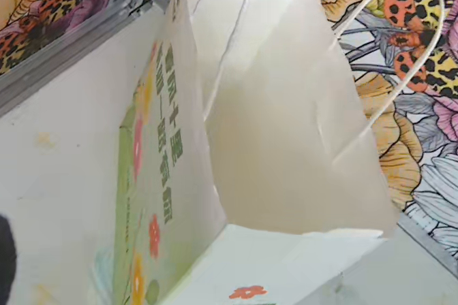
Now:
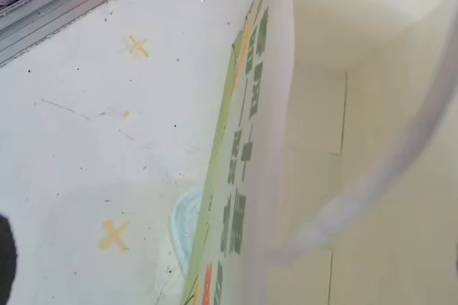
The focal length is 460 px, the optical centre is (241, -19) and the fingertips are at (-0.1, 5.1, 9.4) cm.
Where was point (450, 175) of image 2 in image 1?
[276, 139]
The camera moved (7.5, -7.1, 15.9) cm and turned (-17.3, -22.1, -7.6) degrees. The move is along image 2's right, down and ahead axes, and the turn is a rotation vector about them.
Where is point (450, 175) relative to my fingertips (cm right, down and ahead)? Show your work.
In image 1: (276, 139)
Lens distortion: small
Without the rotation = (276, 139) rotated by (17.3, 22.1, 7.6) degrees = (449, 17)
Shift in y = 17 − 175 = -158 px
Pixels from centre = 17 − (-19) = 36 px
Depth = (focal length × move down − pixels from centre × move ahead) / shift = (460 × (-7.1) − 36 × 15.9) / (-158) = (-3266 − 572.4) / (-158) = -3838.4 / (-158) = 24.3 cm
Right of the camera ≈ 11.1 cm
Down from the camera ≈ 9.6 cm
Offset = (right, down, depth) − fingertips = (11.1, 9.6, 24.3) − (-0.1, 5.1, 9.4) = (11.2, 4.5, 14.9) cm
Between the fingers? no
